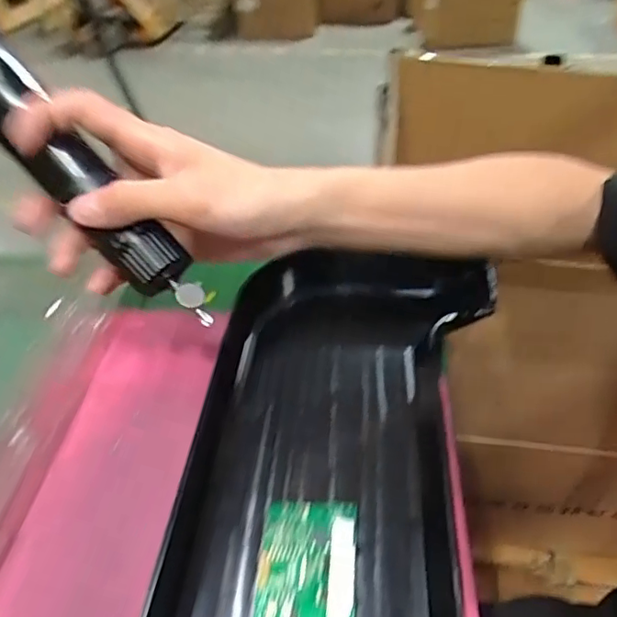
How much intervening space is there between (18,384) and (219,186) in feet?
0.673

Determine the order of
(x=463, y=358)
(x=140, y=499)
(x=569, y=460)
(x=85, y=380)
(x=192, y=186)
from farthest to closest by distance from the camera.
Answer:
1. (x=569, y=460)
2. (x=463, y=358)
3. (x=85, y=380)
4. (x=140, y=499)
5. (x=192, y=186)

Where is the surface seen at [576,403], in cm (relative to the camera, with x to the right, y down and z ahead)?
(29.1, 10.2, 58.2)

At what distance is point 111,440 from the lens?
14.41 inches

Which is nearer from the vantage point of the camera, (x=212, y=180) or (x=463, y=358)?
(x=212, y=180)

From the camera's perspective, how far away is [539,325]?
526mm

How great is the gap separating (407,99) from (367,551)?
91.7 centimetres

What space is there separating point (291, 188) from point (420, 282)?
17.1 centimetres

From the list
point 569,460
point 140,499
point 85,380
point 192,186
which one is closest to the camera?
point 192,186

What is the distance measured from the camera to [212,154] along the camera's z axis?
11.86 inches

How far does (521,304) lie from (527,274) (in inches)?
1.35

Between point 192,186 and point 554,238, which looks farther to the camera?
point 554,238

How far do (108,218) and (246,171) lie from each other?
7.3 cm

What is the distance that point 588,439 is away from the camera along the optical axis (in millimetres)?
620

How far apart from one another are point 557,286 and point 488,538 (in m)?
0.503

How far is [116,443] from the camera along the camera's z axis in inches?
14.31

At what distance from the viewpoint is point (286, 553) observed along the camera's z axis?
0.974 feet

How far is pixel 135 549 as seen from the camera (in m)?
0.315

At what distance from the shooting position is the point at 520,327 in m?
0.531

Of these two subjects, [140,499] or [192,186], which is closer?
[192,186]

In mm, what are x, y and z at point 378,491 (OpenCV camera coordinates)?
(41, 104, 320)

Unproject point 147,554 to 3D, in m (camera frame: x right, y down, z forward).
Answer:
(-0.084, 0.130, 0.313)

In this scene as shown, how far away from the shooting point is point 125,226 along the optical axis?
0.944 feet
